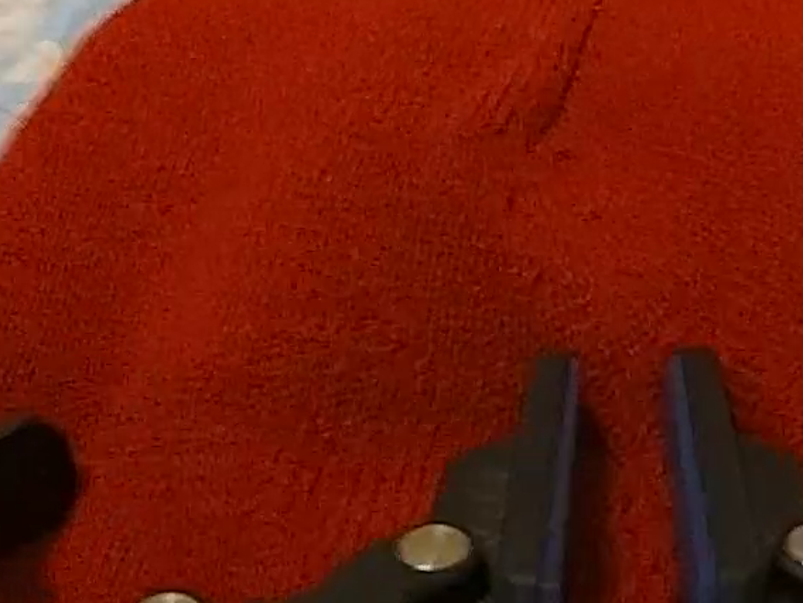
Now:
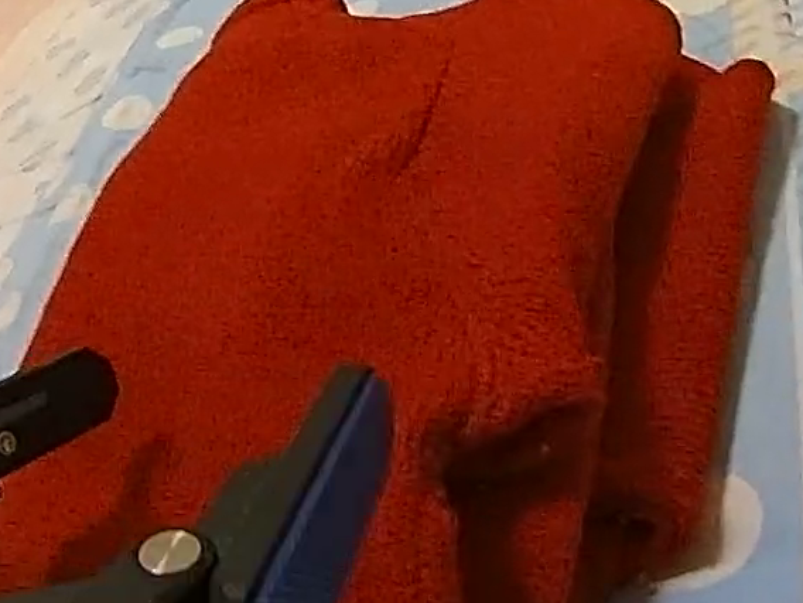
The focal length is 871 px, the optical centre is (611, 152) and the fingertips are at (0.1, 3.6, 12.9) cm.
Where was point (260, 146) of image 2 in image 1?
[317, 30]
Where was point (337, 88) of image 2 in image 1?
out of view
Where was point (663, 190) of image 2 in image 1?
out of view
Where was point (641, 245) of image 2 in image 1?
out of view
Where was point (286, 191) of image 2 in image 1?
[353, 88]
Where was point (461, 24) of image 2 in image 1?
out of view
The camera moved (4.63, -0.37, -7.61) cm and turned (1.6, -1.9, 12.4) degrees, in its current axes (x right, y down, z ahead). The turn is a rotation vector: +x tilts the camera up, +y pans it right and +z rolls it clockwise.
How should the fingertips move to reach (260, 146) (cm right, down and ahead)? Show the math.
In image 1: (317, 30)
Lens distortion: too large to triangulate
Estimated depth ≈ 25.8 cm
Right of the camera ≈ -11.0 cm
Down from the camera ≈ -0.2 cm
Offset = (right, down, depth) − fingertips = (-11.0, -0.2, 25.8) − (0.1, 3.6, 12.9) = (-11.1, -3.8, 12.9) cm
Between the fingers? no
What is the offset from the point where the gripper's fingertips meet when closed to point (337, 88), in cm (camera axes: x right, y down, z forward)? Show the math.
In image 1: out of view, so can't triangulate
Estimated depth ≈ 27.6 cm
Right of the camera ≈ -9.0 cm
Down from the camera ≈ -2.1 cm
Offset = (right, down, depth) − fingertips = (-9.0, -2.1, 27.6) − (0.1, 3.6, 12.9) = (-9.1, -5.7, 14.7) cm
Between the fingers? no
